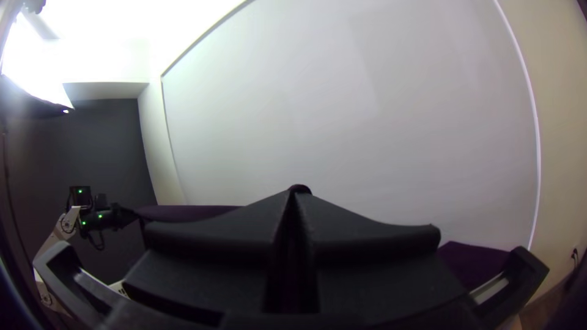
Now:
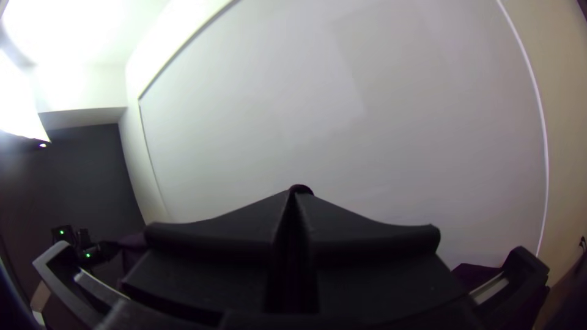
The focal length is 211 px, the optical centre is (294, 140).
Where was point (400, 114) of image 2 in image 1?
[401, 100]
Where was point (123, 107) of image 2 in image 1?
[144, 83]
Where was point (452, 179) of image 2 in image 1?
[446, 163]
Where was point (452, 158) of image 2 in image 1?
[446, 144]
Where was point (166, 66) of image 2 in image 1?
[191, 48]
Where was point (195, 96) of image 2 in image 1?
[219, 76]
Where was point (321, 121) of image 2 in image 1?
[331, 102]
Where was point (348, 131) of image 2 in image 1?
[355, 112]
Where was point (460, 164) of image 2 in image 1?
[454, 150]
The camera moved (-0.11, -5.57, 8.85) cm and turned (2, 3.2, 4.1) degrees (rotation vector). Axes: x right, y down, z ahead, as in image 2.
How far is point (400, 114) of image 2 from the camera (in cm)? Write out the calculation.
Match in image 1: (401, 100)
Lens distortion: too large to triangulate
Estimated depth ≈ 54.4 cm
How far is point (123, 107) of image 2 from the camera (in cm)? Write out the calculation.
Match in image 1: (144, 83)
Lens distortion: too large to triangulate
Estimated depth ≈ 122.4 cm
